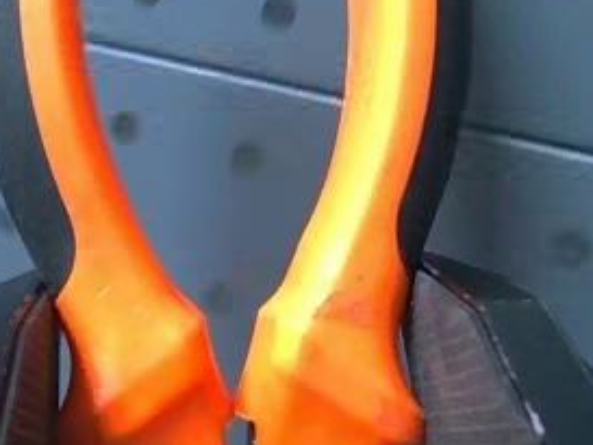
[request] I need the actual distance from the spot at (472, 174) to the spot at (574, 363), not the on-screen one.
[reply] approx 5.4 cm
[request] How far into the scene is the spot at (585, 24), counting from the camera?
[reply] Roughly 11.9 cm.
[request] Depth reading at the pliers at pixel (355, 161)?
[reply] Close to 8.8 cm.
